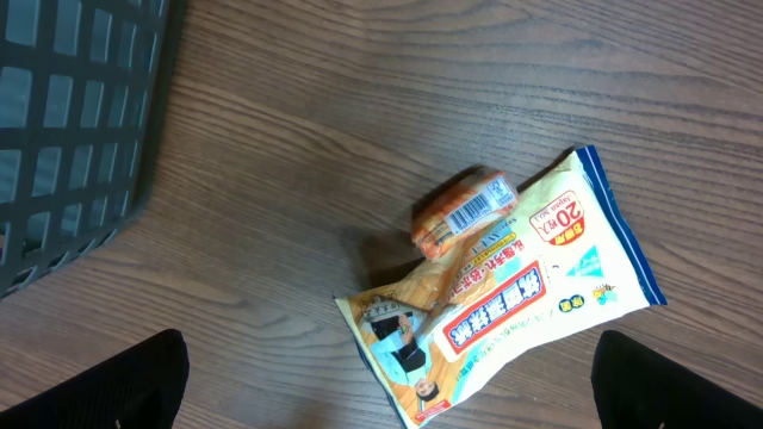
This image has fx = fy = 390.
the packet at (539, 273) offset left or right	right: 11.4 centimeters
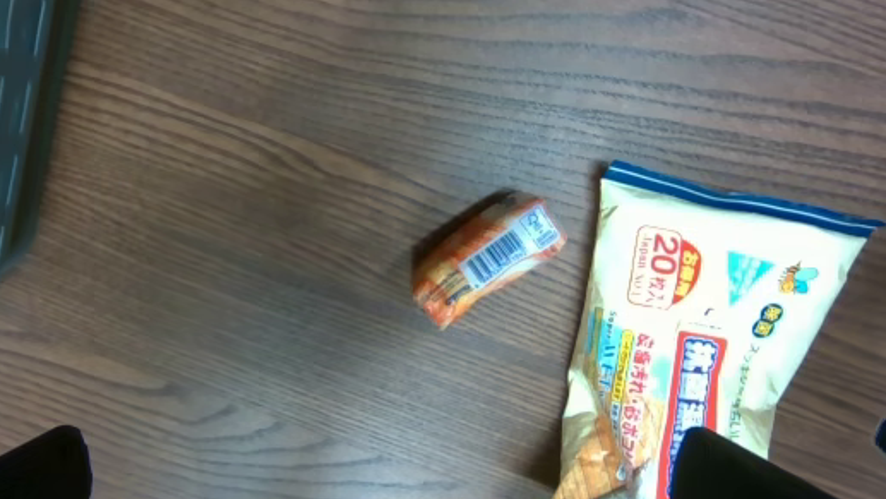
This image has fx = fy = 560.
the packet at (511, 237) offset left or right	right: 6.3 centimeters
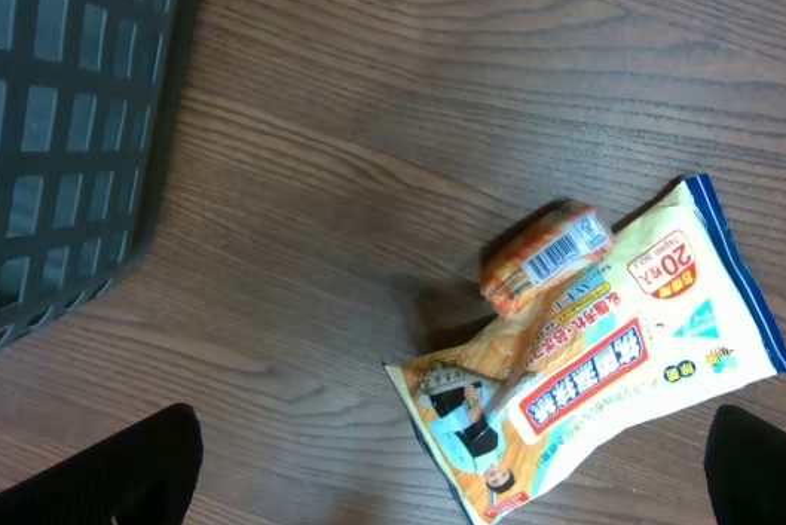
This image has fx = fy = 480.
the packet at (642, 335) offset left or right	right: 11.6 centimeters
